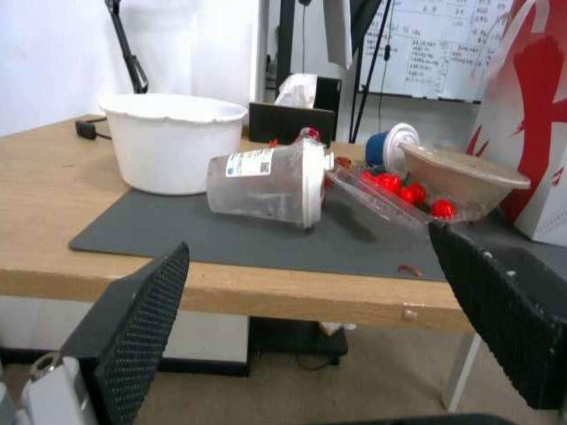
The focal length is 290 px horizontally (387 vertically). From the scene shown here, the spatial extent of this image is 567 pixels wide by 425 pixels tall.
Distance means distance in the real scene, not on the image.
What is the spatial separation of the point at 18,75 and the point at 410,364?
5.177 feet

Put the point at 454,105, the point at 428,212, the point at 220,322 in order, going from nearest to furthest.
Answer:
the point at 428,212 < the point at 220,322 < the point at 454,105

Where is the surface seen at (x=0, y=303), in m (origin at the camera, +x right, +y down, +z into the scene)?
(-0.994, 0.240, 1.009)

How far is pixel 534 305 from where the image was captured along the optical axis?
0.070 metres

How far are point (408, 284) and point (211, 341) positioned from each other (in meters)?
0.928

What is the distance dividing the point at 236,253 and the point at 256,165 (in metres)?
0.087

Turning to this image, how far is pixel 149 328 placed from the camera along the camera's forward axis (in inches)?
3.32

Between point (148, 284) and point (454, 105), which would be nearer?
point (148, 284)

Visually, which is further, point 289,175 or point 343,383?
point 343,383

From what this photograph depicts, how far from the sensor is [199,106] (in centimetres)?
56.6

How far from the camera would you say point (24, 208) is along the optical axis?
35.2cm

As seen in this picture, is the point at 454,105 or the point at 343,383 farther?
the point at 454,105

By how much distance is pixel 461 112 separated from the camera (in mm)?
2916

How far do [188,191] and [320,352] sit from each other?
3.032 ft

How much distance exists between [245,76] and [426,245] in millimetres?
591

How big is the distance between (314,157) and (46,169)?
1.442ft

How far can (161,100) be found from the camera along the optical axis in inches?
21.50

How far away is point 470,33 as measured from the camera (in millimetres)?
2487

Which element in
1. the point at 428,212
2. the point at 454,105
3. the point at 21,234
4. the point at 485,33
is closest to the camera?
the point at 21,234

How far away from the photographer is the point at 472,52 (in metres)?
2.537

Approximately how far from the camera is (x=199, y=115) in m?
0.566

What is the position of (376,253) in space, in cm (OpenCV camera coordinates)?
(11.0, 3.7, 34.2)

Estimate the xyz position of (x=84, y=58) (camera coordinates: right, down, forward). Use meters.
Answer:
(-0.547, -0.318, 0.796)
